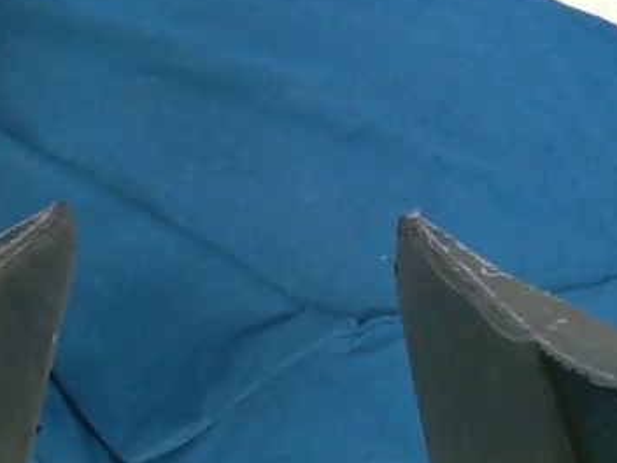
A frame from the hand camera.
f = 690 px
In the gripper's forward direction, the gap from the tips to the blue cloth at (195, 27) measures 17.8 cm.
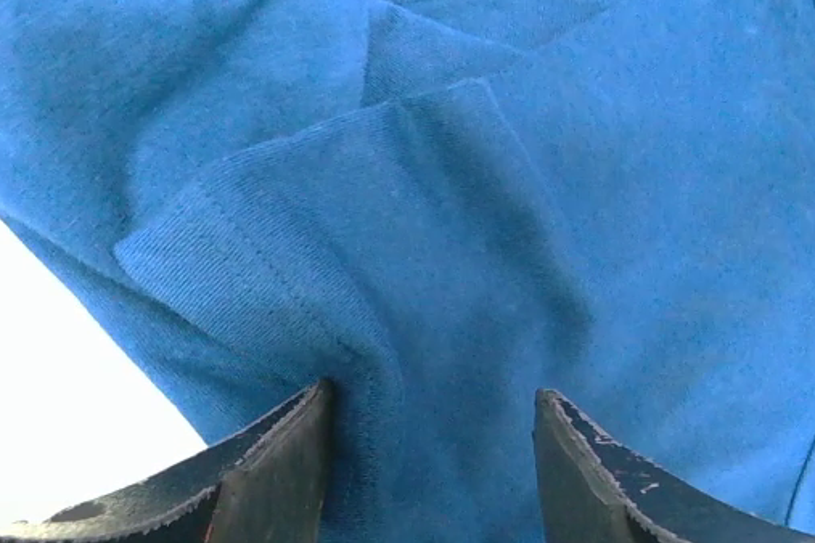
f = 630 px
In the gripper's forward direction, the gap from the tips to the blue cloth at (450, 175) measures 3.9 cm.
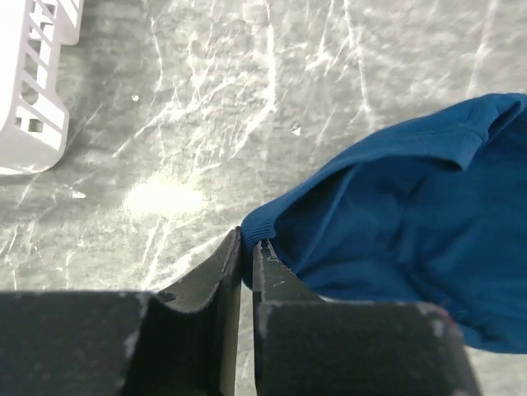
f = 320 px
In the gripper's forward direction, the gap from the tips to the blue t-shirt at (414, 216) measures 9.0 cm.
